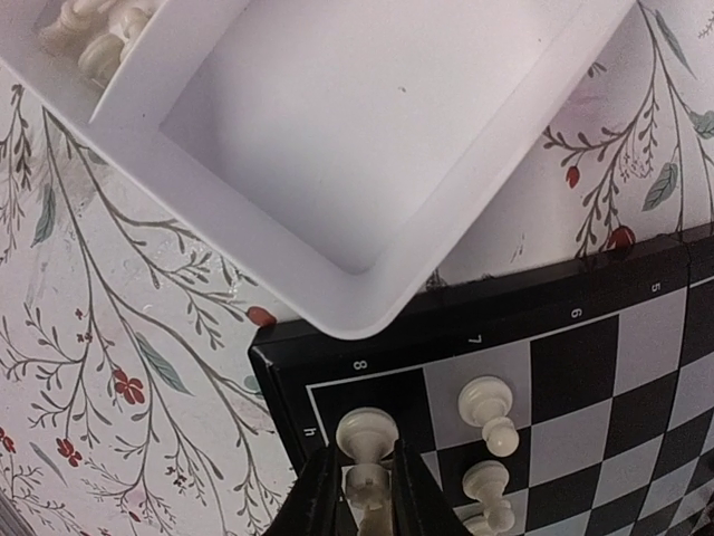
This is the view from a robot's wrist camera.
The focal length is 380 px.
<question>What's the lateral misalignment of the white compartmented tray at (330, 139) relative to the jaws (millimetres)? Just the number. Count right as positive.</question>
<answer>-9</answer>
<question>From fingertips to the board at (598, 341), what's the distance (millimetres)? Just the number.</question>
<answer>77</answer>
<question>After going 30 millimeters forward, am I still short of the white compartmented tray?</question>
<answer>yep</answer>
